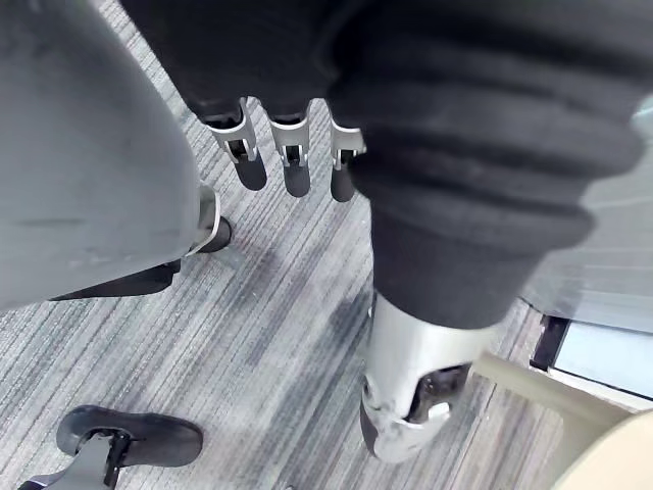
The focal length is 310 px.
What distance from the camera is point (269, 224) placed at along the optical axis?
54.8 cm

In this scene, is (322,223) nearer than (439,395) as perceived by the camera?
No

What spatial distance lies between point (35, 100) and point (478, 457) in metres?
0.853

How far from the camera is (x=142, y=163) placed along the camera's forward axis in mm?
124

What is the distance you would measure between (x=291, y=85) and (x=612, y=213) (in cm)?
40.4

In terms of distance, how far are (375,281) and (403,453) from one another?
8.1cm

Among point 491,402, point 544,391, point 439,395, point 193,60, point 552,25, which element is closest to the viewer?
point 552,25

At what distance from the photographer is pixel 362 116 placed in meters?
0.053

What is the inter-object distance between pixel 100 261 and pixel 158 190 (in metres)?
0.038

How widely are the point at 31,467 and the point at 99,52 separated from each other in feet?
2.072

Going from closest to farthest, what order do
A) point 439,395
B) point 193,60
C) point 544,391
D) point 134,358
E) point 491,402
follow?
point 193,60
point 439,395
point 544,391
point 134,358
point 491,402

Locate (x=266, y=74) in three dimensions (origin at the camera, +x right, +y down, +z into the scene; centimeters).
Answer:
(-1.5, -3.9, 6.5)

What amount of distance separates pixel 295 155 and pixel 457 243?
0.339ft

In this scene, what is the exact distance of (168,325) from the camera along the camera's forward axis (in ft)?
1.636

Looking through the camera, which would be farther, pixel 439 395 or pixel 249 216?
pixel 249 216

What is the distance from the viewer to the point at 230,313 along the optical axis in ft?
1.720

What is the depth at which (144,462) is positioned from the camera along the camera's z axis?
17.71 inches

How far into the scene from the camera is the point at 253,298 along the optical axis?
536mm

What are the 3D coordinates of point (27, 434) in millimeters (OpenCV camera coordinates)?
(-454, 264, 440)

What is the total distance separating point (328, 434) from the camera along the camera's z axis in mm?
570

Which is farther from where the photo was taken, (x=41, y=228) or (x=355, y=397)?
(x=355, y=397)

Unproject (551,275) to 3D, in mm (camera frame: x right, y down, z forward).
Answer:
(380, 35, 537)

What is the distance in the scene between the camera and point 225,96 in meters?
0.081
